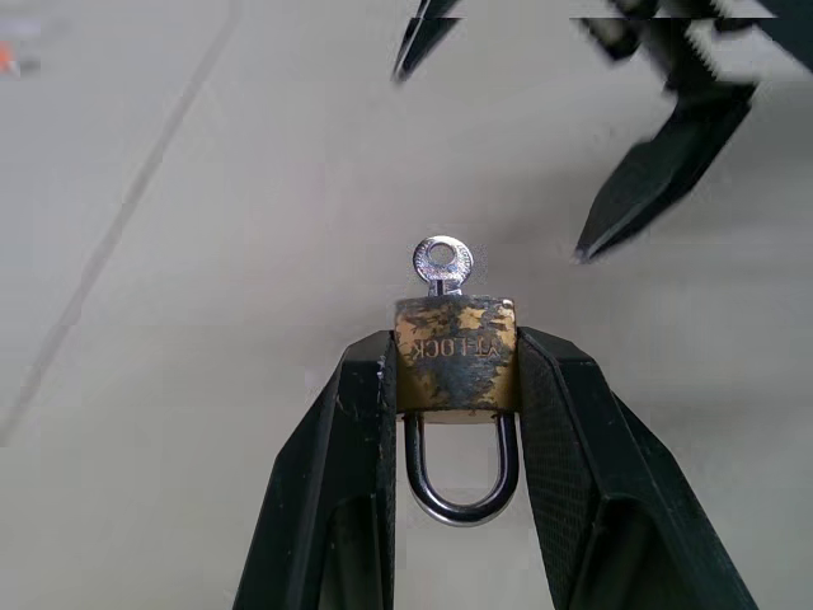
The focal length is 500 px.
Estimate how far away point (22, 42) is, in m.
0.31
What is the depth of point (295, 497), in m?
0.06
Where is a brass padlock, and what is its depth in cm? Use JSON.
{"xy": [455, 339], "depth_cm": 9.4}
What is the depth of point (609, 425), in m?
0.07
